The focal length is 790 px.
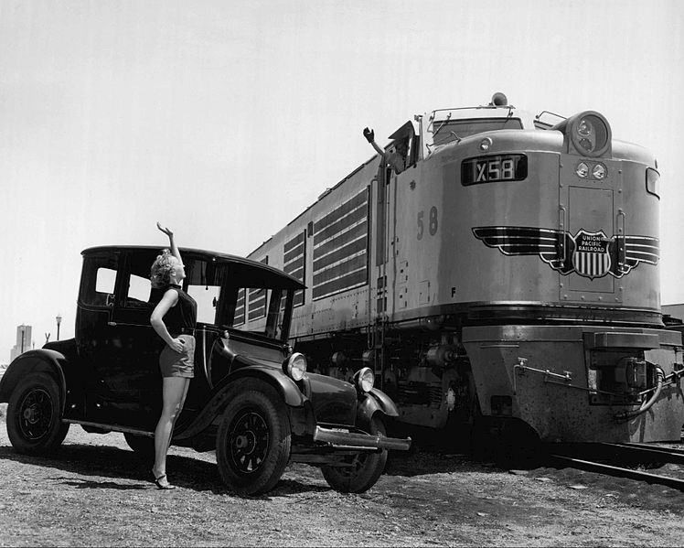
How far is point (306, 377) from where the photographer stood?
6238 mm

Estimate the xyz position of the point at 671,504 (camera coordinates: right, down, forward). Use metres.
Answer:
(2.70, 1.89, 6.45)

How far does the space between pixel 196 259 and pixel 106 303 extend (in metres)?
1.01

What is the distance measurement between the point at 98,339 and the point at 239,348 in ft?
4.41

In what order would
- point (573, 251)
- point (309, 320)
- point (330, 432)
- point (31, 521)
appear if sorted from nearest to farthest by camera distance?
point (31, 521), point (330, 432), point (573, 251), point (309, 320)

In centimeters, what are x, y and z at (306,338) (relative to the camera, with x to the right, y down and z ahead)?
(-62, 115, 1391)

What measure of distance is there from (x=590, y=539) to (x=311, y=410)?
2.12 metres

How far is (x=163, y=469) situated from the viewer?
595cm

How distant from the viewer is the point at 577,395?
816 cm

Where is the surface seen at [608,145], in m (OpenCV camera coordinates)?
(2.96, -1.43, 8.75)

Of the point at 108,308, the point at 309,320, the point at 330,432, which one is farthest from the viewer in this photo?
the point at 309,320

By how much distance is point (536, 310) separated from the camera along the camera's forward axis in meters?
8.37

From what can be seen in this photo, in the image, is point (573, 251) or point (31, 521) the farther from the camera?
point (573, 251)

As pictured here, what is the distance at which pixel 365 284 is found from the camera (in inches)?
441

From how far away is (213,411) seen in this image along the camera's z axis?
6309mm

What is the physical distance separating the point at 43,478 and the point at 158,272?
1.84m

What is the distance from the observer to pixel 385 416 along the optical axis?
22.0 ft

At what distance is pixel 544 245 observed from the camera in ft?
27.7

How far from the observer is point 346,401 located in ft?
21.2

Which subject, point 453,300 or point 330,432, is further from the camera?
point 453,300

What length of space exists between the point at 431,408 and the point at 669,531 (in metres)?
4.36

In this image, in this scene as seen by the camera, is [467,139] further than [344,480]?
Yes

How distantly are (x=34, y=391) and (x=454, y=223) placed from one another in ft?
15.4
